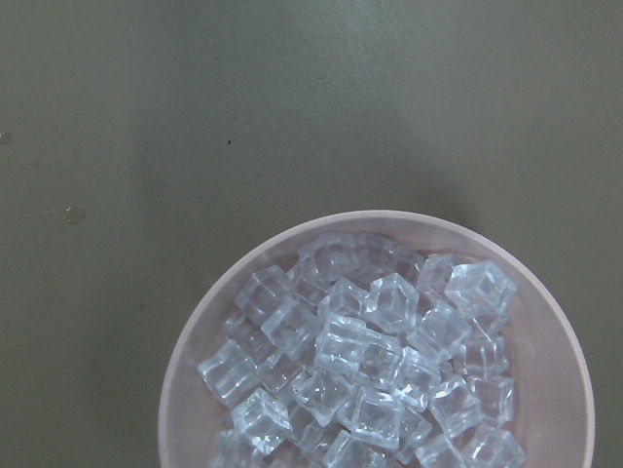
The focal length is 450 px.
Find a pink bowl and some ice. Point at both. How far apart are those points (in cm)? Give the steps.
Pink bowl: pixel (552, 428), depth ≈ 22.9 cm
Ice: pixel (230, 372), depth ≈ 23.8 cm
Offset in the image plane ≈ 16.8 cm
Depth offset = 23.8 - 22.9 = 0.9 cm
Total distance = sqrt(offset in the image plane^2 + depth offset^2) = sqrt(16.8^2 + 0.9^2) = 16.8 cm
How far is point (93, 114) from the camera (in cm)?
29.7
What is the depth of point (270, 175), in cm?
30.1
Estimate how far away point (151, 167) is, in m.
0.299
